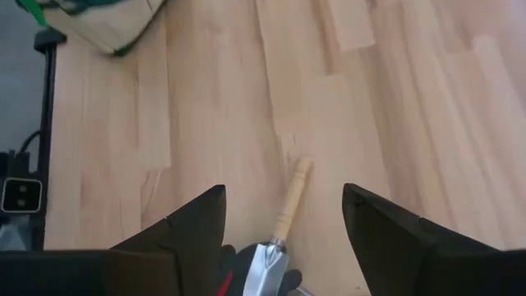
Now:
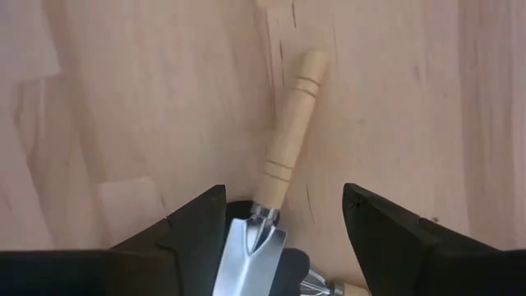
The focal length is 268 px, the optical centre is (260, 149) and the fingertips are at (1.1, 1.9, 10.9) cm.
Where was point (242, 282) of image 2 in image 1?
[261, 287]
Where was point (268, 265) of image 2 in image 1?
[277, 276]
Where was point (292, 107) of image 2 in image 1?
[292, 185]
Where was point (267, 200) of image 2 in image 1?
[278, 234]
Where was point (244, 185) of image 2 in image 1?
[267, 232]
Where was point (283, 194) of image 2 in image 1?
[286, 231]
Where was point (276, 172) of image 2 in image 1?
[283, 218]
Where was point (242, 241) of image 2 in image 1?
[263, 259]
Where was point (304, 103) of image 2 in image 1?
[299, 183]
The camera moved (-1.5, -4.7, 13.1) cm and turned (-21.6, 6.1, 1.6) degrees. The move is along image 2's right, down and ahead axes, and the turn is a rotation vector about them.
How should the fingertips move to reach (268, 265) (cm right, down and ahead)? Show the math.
Same point in image 1: (277, 276)
Lens distortion: small
Without the rotation = (277, 276) rotated by (21.6, -6.1, -1.6) degrees = (250, 166)
Shift in y = 166 - 265 = -99 px
Pixels from centre = 166 - 149 = 17 px
Depth = (focal length * move down - pixels from centre * move ahead) / shift = (268 * (-4.7) - 17 * 13.1) / (-99) = (-1259.6 - 222.7) / (-99) = -1482.3 / (-99) = 15.0 cm
Right of the camera = (x - centre x) * depth / focal length = (268 - 260) * 15.0 / 268 = 0.4 cm
Down from the camera = (y - centre y) * depth / focal length = (265 - 149) * 15.0 / 268 = 6.5 cm
From the fingertips = (right, down, depth) - fingertips = (0.4, 6.5, 15.0) - (1.1, 1.9, 10.9) = (-0.7, 4.6, 4.1) cm
Would closing now pinch that exact spot? no
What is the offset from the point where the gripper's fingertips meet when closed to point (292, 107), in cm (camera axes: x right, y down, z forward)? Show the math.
Same point in image 1: (292, 185)
Lens distortion: small
Without the rotation = (292, 185) rotated by (21.6, -6.1, -1.6) degrees = (263, 82)
Shift in x = 263 - 292 = -29 px
Pixels from centre = 263 - 260 = 3 px
Depth = (focal length * move right - pixels from centre * move ahead) / shift = (268 * (-1.5) - 3 * 13.1) / (-29) = (-402 - 39.3) / (-29) = -441.3 / (-29) = 15.2 cm
Right of the camera = (x - centre x) * depth / focal length = (292 - 260) * 15.2 / 268 = 1.8 cm
Down from the camera = (y - centre y) * depth / focal length = (107 - 149) * 15.2 / 268 = -2.4 cm
From the fingertips = (right, down, depth) - fingertips = (1.8, -2.4, 15.2) - (1.1, 1.9, 10.9) = (0.7, -4.3, 4.3) cm
Would closing now pinch that exact spot? no
